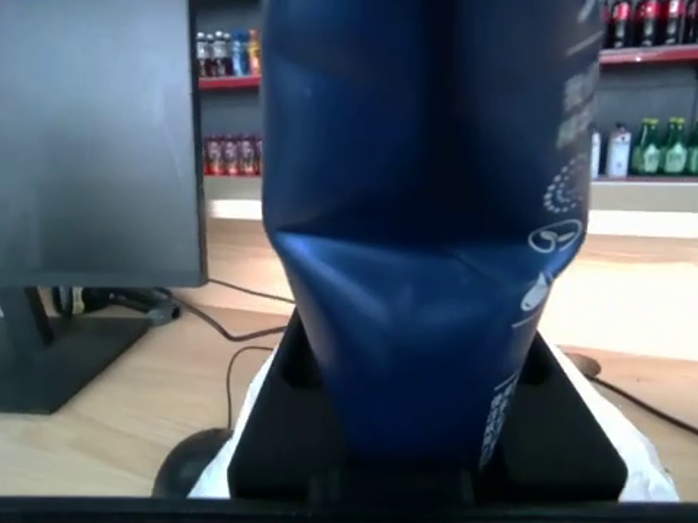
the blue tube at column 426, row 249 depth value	52 mm
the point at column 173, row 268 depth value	461 mm
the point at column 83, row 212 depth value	474 mm
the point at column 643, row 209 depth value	398 mm
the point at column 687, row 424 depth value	383 mm
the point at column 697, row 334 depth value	465 mm
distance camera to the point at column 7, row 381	504 mm
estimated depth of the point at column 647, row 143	1243 mm
